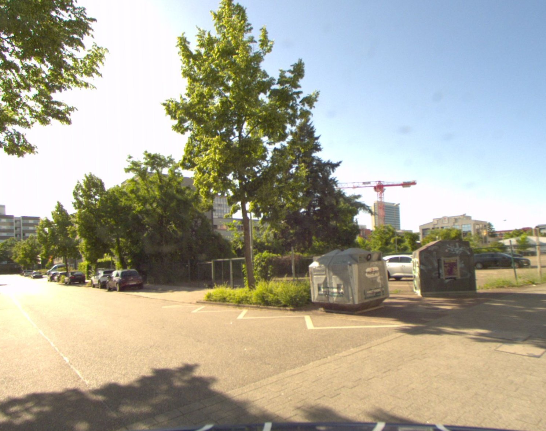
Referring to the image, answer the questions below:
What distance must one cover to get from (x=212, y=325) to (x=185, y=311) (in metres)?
3.66

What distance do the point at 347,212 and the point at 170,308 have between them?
38.9 m

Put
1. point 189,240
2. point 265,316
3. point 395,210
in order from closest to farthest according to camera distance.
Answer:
point 265,316 < point 189,240 < point 395,210

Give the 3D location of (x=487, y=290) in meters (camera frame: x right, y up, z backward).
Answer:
(7.64, -2.69, -11.82)

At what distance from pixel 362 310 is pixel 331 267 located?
1.29 meters

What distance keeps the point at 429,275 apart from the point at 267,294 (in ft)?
17.0

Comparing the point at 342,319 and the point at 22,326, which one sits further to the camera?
the point at 22,326

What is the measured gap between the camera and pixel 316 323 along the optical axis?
7.95 m

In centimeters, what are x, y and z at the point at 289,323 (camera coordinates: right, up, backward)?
(41, -269, -811)

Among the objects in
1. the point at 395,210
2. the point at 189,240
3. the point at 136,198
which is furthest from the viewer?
the point at 395,210

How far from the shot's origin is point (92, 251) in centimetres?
2872

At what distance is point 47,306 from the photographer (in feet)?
50.0

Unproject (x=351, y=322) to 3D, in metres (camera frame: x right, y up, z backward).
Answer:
(1.84, -2.54, -7.70)

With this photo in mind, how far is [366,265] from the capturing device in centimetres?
835

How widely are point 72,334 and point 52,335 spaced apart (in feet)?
1.70

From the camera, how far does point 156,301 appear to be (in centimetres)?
1626

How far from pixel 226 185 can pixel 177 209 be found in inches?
717

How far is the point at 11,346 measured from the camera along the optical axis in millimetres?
7170

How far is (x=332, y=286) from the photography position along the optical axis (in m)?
8.27

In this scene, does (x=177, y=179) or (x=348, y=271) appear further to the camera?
(x=177, y=179)

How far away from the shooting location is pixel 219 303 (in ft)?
40.9

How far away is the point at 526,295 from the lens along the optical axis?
1049 cm

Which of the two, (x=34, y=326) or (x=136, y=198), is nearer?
(x=34, y=326)
